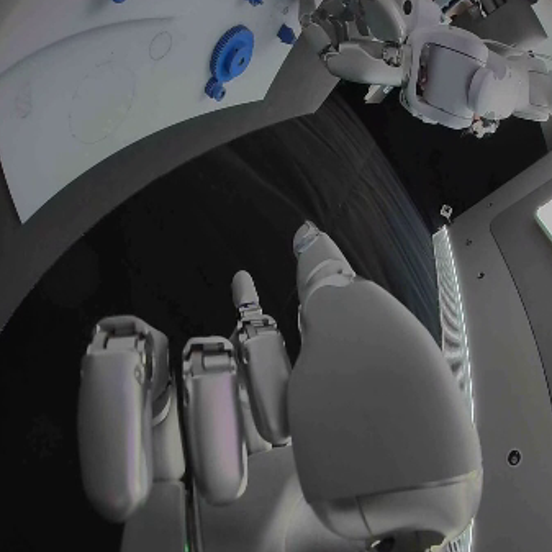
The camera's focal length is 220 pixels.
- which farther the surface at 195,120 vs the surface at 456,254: the surface at 456,254
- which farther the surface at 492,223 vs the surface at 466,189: the surface at 466,189
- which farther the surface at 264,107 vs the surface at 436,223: the surface at 436,223
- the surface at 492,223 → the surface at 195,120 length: 2.92 metres
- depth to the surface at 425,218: 2.71 metres
